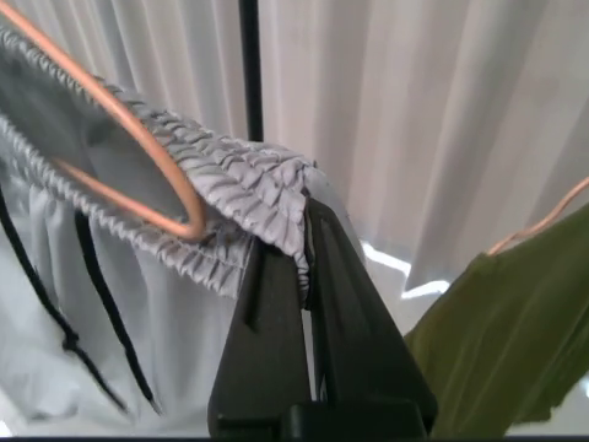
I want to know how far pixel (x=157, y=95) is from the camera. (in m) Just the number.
1.750
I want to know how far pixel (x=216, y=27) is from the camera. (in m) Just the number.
1.345
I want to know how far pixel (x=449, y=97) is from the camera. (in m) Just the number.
1.074
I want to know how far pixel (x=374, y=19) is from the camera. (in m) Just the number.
1.078
